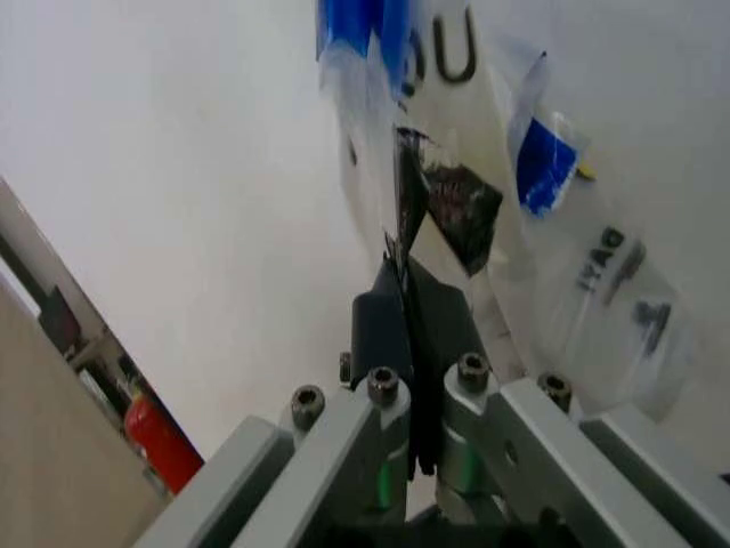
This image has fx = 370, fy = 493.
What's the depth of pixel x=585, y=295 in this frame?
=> Close to 34.0 cm.
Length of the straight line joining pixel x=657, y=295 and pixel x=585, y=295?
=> Roughly 7.0 cm.
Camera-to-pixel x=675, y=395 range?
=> Its depth is about 34.6 cm.
